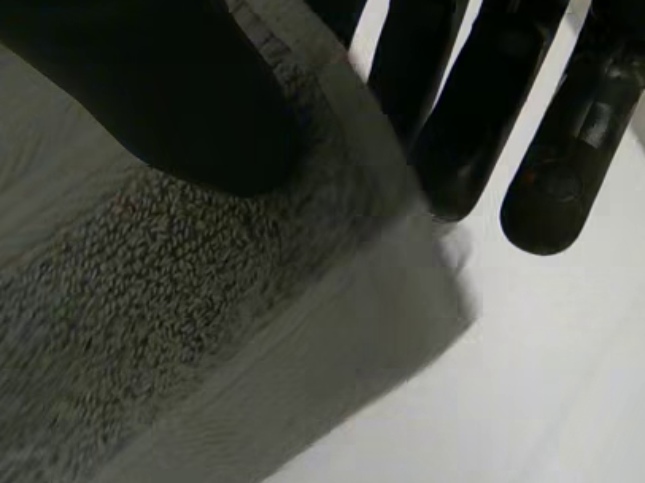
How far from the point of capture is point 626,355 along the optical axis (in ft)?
1.403

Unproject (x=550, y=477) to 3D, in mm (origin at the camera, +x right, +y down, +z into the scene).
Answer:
(122, 126, 329)

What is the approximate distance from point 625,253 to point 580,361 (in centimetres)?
14.3

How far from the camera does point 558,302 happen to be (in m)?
0.395

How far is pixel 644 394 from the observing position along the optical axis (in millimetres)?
426

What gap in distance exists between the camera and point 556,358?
0.370 meters

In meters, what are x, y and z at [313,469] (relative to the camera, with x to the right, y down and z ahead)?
(-0.003, 0.088, 0.243)

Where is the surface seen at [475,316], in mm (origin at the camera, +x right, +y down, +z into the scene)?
(83, 41, 336)

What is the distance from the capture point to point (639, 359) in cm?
43.7

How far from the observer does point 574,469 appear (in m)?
0.345

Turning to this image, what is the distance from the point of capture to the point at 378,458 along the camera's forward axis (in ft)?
0.867

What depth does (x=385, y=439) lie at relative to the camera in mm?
269

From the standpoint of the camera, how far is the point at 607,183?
0.519m
